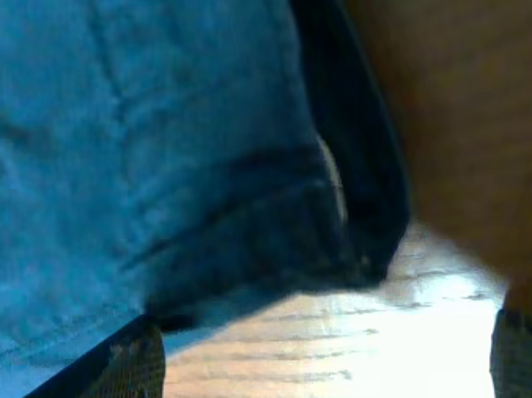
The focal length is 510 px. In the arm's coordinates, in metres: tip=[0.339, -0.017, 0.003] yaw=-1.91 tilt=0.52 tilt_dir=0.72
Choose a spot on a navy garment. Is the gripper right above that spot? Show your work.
Navy garment: at (79, 186)
Going straight down, the gripper lands at: (359, 317)
Gap right in the picture ≈ -0.069 m
Gap up in the picture ≈ 0.024 m
Picture right, in the arm's axes = (cos(yaw), sin(yaw)) = (cos(-1.91), sin(-1.91)) = (-0.333, -0.943)
Picture up, in the arm's axes = (-sin(yaw), cos(yaw)) = (0.943, -0.333)
Move = gap right × picture right + gap up × picture up = -0.069 × (-0.333, -0.943) + 0.024 × (0.943, -0.333) = (0.046, 0.057) m
Goal = tip + move = (0.339, -0.017) + (0.046, 0.057) = (0.385, 0.040) m
Length of the move = √(0.046² + 0.057²) = 0.073 m
Lined up (within 0.02 m)? 0.073 ≥ 0.02, so no
